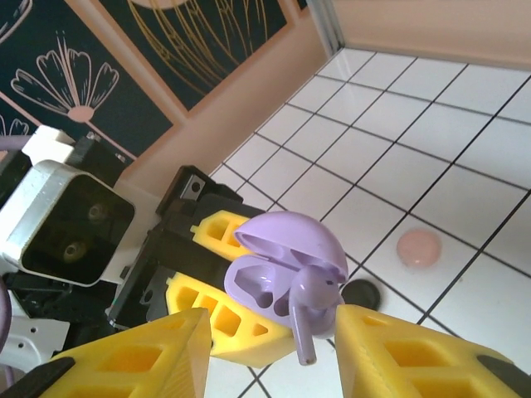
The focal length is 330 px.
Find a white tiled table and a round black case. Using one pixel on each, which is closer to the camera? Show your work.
White tiled table: at (465, 124), depth ≈ 49.3 cm
Round black case: at (362, 293), depth ≈ 40.2 cm
Compare the depths: 40.2 < 49.3
Answer: round black case
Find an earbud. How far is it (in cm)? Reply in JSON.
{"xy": [311, 298], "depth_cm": 11.5}
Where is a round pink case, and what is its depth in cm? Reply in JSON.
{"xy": [418, 249], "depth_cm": 39.7}
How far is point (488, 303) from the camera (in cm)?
34.9
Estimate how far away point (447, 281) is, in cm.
38.1
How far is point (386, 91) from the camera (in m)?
0.621
